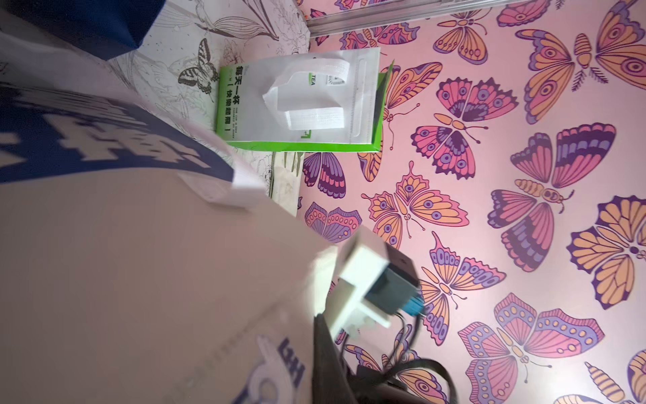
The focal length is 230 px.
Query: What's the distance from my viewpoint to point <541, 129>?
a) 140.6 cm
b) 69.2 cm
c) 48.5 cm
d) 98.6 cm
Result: c
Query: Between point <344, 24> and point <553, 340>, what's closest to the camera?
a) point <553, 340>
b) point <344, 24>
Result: a
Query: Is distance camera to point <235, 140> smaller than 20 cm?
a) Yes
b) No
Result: b
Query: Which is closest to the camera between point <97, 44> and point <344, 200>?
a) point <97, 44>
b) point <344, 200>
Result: a
